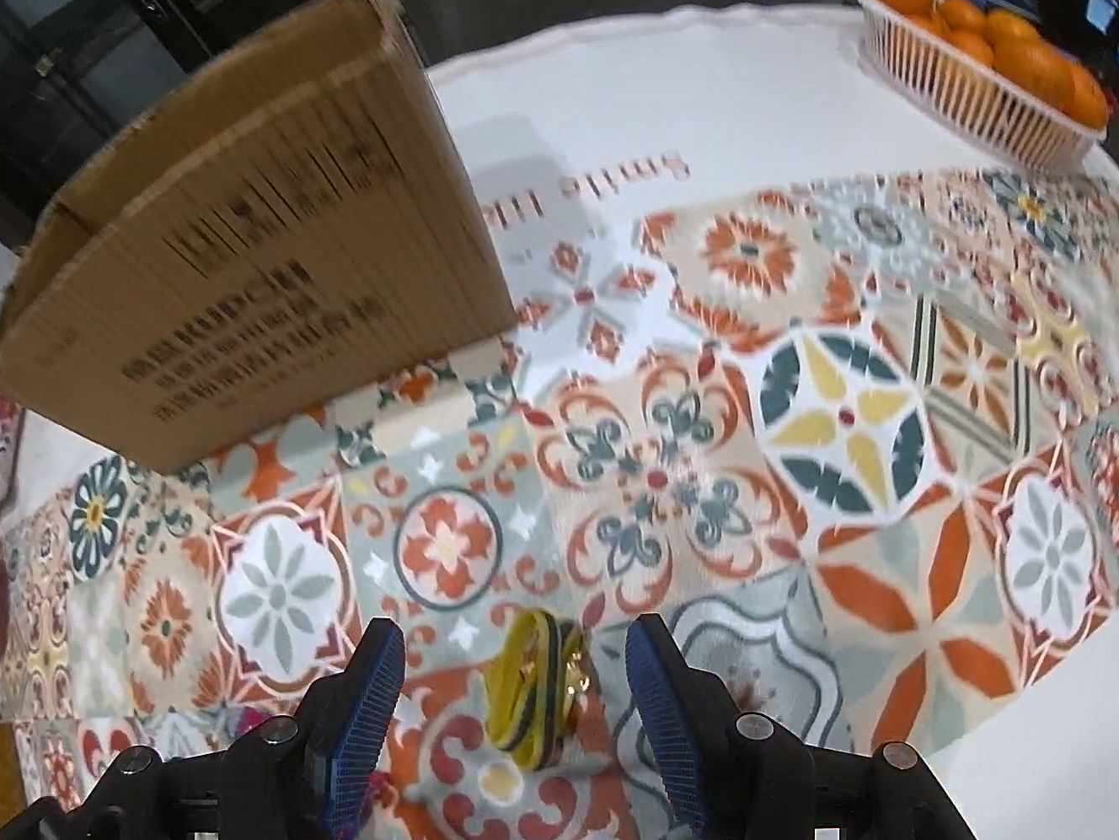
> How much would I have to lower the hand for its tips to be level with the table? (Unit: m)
About 0.071 m
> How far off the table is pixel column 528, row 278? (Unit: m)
About 0.000 m
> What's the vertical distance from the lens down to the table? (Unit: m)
About 0.201 m
